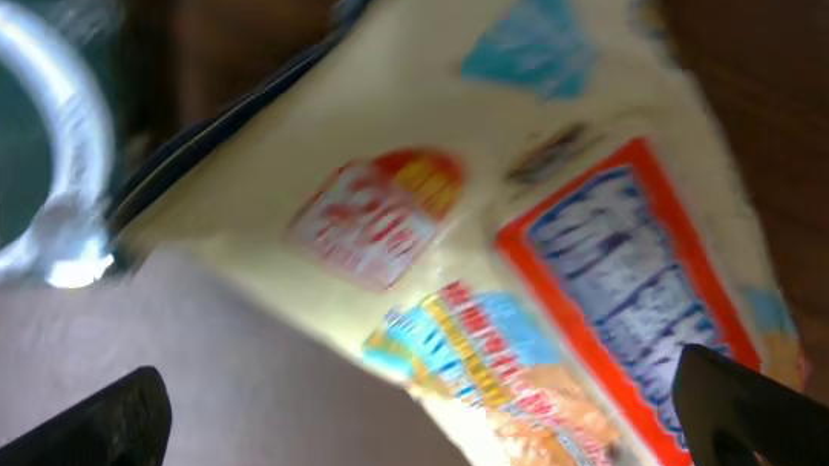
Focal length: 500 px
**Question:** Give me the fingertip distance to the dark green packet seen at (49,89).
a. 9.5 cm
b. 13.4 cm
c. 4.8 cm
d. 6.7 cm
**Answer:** a

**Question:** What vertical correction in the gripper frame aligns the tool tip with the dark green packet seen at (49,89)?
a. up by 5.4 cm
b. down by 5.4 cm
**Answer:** a

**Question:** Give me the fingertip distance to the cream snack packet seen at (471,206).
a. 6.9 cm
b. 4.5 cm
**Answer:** b

